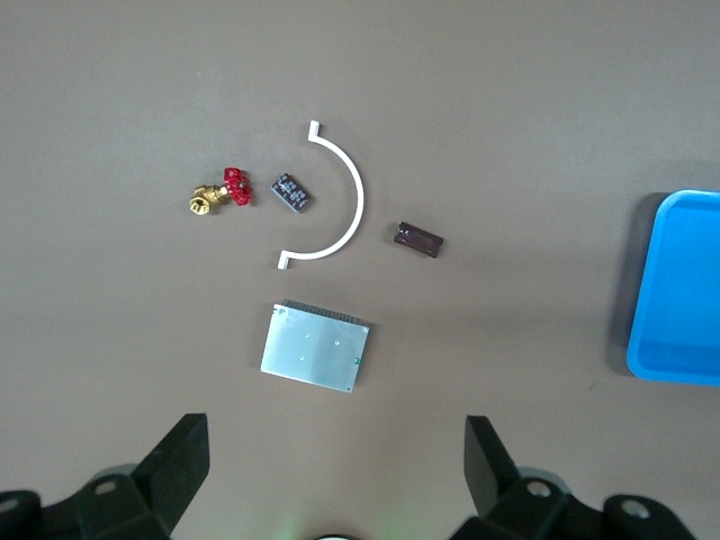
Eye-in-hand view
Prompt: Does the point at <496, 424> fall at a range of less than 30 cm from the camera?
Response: No.

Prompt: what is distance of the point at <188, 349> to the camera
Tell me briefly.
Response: 63.1 cm, roughly.

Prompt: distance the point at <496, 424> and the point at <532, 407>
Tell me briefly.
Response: 5.9 cm or so.

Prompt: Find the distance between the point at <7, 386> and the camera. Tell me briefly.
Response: Roughly 64.0 cm from the viewpoint.

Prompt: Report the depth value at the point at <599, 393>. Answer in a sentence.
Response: It's about 64.4 cm away.

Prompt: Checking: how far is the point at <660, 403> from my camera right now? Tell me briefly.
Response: Depth: 64.7 cm.

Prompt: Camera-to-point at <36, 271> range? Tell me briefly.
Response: Depth: 61.0 cm.

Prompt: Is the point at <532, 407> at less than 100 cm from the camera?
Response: Yes.

